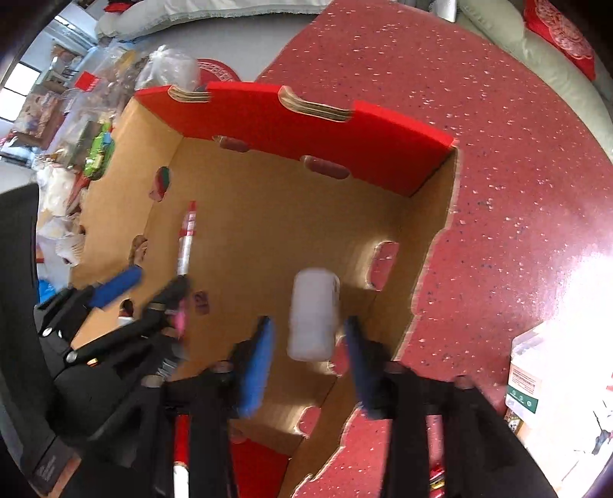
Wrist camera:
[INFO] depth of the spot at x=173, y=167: 197mm.
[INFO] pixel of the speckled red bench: x=498, y=153
